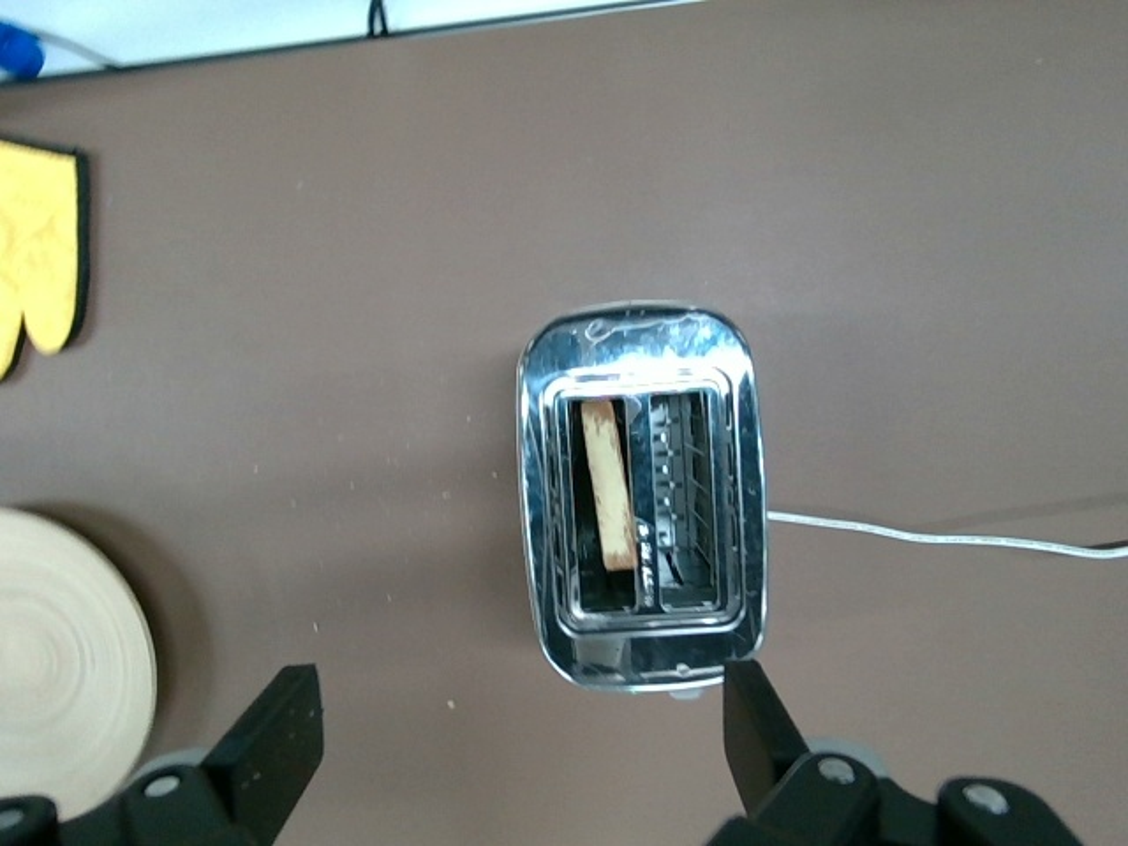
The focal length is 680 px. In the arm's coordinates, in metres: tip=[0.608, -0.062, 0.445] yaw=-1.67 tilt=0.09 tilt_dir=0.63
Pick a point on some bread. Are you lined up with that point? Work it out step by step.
Bread: pixel (610, 482)
Going straight down, the gripper lands at: (574, 498)
Gap right in the picture: about 0.023 m
Gap up in the picture: about 0.010 m
Picture right, in the arm's axes = (cos(yaw), sin(yaw)) = (cos(-1.67), sin(-1.67)) = (-0.099, -0.995)
Picture up, in the arm's axes = (-sin(yaw), cos(yaw)) = (0.995, -0.099)
Move = gap right * picture right + gap up * picture up = 0.023 * (-0.099, -0.995) + 0.010 * (0.995, -0.099) = (0.008, -0.024) m
Target = tip + move = (0.608, -0.062) + (0.008, -0.024) = (0.616, -0.086) m
Length of the move = sqrt(0.008^2 + (-0.024)^2) = 0.025 m
Lined up (within 0.02 m)? 0.025 >= 0.02, so no
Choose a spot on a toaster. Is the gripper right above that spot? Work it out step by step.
Toaster: pixel (642, 503)
Going straight down, the gripper lands at: (574, 498)
Gap right in the picture: about 0.043 m
Gap up in the picture: about -0.003 m
Picture right, in the arm's axes = (cos(yaw), sin(yaw)) = (cos(-1.67), sin(-1.67)) = (-0.099, -0.995)
Picture up, in the arm's axes = (-sin(yaw), cos(yaw)) = (0.995, -0.099)
Move = gap right * picture right + gap up * picture up = 0.043 * (-0.099, -0.995) + (-0.003) * (0.995, -0.099) = (-0.007, -0.042) m
Target = tip + move = (0.608, -0.062) + (-0.007, -0.042) = (0.601, -0.104) m
Length of the move = sqrt((-0.007)^2 + (-0.042)^2) = 0.043 m
Lined up (within 0.02 m)? 0.043 >= 0.02, so no
